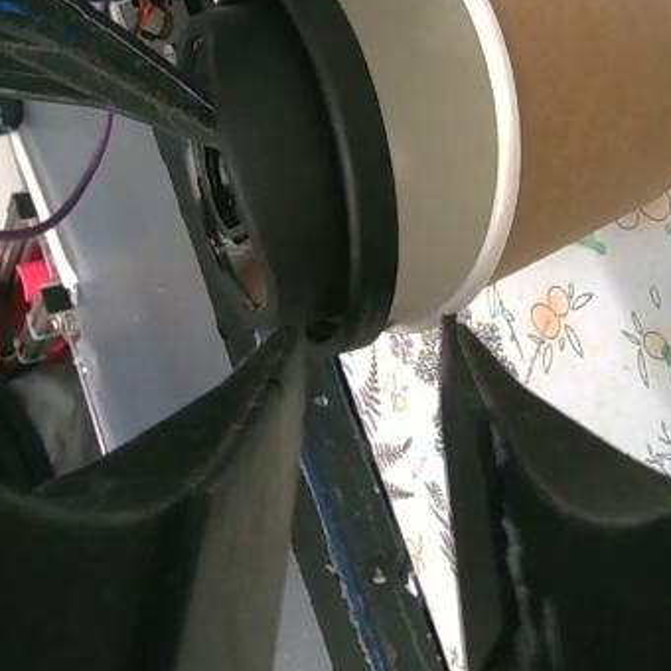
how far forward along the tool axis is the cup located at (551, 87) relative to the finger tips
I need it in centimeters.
2.8 centimetres

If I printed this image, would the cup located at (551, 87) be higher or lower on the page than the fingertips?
higher

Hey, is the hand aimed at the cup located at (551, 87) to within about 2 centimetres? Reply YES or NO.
NO

